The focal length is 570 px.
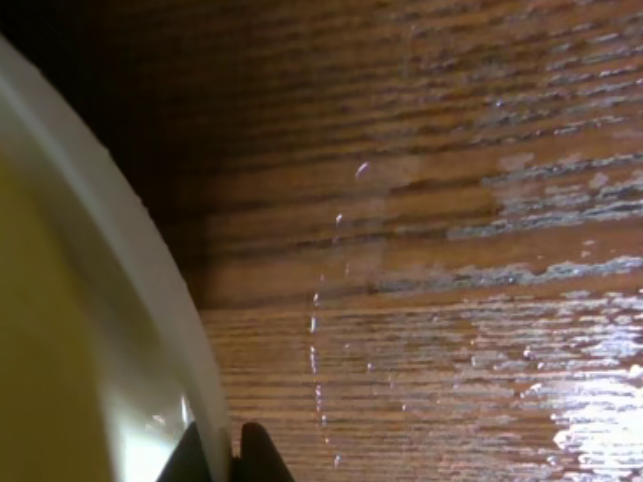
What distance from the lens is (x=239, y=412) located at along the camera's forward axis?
0.12 metres

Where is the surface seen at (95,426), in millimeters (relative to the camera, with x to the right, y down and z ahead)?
(-46, 38, 110)

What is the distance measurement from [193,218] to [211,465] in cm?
4.9

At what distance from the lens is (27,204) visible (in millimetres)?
100

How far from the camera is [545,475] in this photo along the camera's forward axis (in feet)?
0.39

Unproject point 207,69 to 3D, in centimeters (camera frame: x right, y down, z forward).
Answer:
(-2.0, -3.0, 9.8)

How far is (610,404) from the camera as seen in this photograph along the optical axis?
11.3cm

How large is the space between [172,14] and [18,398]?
0.275ft

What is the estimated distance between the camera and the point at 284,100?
0.10 metres

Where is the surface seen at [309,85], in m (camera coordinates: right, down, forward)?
(-0.002, -0.027, 0.098)

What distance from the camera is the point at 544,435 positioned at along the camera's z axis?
0.12 metres

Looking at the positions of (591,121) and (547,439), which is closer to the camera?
(591,121)

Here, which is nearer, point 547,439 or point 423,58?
point 423,58

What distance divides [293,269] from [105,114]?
46mm

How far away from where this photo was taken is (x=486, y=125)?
0.10 meters

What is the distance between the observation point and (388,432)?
0.396 feet

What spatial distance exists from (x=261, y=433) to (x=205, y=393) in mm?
11

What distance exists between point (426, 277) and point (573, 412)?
38 mm

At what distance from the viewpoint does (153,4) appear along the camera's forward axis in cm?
9.5

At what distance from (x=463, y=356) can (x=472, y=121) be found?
1.72 inches
